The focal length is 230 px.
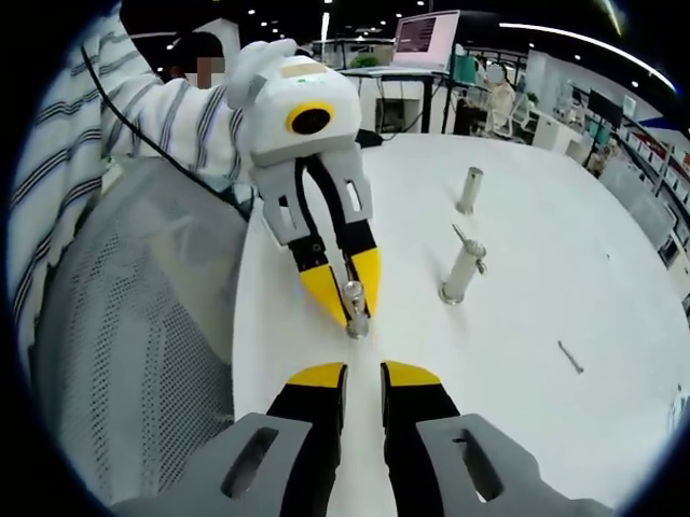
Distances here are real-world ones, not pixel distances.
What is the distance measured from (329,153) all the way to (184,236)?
17.1cm

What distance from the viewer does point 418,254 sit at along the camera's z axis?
23.8cm

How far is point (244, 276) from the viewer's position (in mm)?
225

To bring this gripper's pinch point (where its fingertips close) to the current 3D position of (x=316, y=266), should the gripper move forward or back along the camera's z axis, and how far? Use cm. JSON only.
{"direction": "forward", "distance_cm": 2.1}

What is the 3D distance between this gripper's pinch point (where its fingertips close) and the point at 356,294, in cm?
4.4

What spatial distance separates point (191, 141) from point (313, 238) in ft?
0.58

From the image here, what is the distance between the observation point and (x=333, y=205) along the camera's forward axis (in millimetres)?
164

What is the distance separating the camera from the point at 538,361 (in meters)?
0.15

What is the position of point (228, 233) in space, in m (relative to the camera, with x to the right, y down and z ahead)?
(-0.160, -0.037, 0.253)

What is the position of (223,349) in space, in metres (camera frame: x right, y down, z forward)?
(-0.131, 0.086, 0.186)

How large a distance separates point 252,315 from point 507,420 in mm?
244

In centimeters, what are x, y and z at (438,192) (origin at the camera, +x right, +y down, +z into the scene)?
(12.3, -10.6, 31.8)

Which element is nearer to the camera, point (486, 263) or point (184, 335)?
point (184, 335)

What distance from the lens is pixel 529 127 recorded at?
2.14m

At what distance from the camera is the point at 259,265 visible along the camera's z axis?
0.770ft

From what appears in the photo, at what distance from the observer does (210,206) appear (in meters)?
0.23

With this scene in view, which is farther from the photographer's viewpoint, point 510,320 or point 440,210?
point 440,210

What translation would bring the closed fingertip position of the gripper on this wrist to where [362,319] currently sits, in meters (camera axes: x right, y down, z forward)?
(0.001, -0.022, 0.033)

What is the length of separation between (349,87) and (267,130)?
0.05 meters

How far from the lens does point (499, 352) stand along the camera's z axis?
0.16 m

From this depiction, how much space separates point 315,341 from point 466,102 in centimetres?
240.0

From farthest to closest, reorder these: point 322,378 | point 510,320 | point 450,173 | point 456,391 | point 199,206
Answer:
point 450,173
point 199,206
point 510,320
point 456,391
point 322,378

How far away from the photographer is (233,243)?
25.6 centimetres

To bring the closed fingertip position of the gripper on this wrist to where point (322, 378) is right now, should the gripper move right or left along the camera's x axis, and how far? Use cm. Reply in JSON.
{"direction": "left", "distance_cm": 1.9}

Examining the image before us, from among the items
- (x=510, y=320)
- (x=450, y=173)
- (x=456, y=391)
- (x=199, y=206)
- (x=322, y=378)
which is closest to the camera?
(x=322, y=378)

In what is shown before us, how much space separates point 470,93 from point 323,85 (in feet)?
7.70

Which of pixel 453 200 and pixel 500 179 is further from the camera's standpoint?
pixel 500 179
